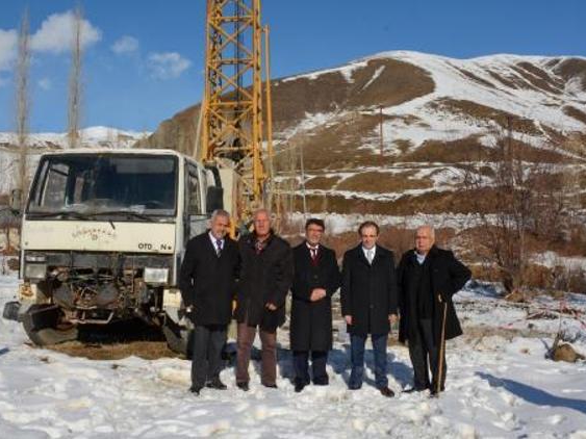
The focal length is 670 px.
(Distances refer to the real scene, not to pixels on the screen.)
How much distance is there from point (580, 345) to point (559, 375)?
1.58 m

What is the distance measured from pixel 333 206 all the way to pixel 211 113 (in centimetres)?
3589

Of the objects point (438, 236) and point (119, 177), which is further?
point (438, 236)

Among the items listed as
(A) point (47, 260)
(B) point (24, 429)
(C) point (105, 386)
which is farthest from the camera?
(A) point (47, 260)

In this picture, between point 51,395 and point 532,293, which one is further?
point 532,293

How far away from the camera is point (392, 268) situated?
704 centimetres

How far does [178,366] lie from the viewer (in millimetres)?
7627

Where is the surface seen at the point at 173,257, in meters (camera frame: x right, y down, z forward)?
(-1.37, 0.44, 7.72)

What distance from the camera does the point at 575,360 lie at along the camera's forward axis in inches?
347

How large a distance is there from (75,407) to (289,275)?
93.7 inches

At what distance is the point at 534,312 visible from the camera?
48.3 ft

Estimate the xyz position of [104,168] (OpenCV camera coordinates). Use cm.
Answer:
(-232, -63, 831)

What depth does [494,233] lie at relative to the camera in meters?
18.8

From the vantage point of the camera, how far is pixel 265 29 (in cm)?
1897

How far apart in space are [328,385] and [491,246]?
13070mm

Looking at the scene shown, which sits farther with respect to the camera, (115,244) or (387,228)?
(387,228)

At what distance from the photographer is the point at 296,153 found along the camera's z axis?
77.1m

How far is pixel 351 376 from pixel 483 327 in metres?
6.16

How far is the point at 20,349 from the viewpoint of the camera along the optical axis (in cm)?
844

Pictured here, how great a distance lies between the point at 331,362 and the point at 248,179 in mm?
11900

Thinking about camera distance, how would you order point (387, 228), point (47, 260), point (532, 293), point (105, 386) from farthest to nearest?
point (387, 228)
point (532, 293)
point (47, 260)
point (105, 386)

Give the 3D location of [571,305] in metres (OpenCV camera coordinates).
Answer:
(6.99, 2.15, 16.44)

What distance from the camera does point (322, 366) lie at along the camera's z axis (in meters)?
7.11
